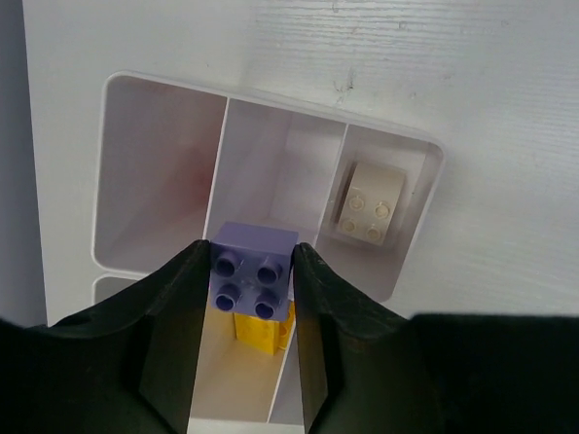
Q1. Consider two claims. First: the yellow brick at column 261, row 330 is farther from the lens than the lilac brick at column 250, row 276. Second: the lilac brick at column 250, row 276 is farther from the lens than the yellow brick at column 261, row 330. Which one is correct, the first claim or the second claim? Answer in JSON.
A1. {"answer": "the first claim"}

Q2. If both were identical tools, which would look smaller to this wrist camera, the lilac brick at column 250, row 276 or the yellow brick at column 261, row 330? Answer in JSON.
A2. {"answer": "the yellow brick"}

